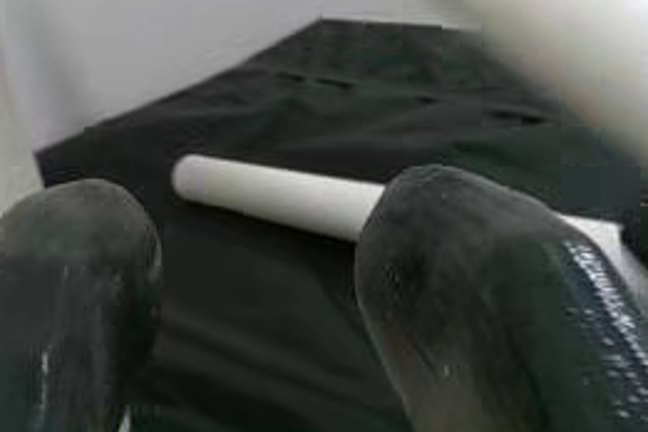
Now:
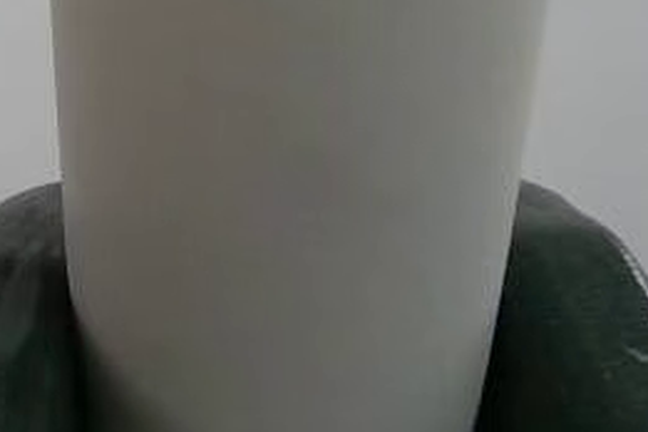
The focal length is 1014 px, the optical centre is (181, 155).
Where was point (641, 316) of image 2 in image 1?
on the gripper
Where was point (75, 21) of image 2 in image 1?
moved
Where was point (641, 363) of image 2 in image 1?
on the gripper
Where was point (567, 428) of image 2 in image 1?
on the gripper
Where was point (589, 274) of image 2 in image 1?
on the gripper
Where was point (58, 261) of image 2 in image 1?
on the gripper
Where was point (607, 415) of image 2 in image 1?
on the gripper
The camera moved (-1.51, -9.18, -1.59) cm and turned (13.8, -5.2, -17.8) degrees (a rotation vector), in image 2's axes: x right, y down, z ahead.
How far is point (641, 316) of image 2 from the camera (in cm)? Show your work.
Same point in image 1: it moves with the camera, so can't triangulate
Estimated depth: about 6.4 cm
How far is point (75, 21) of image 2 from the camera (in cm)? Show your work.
Same point in image 1: it moved, so can't triangulate
Estimated depth: about 6.4 cm
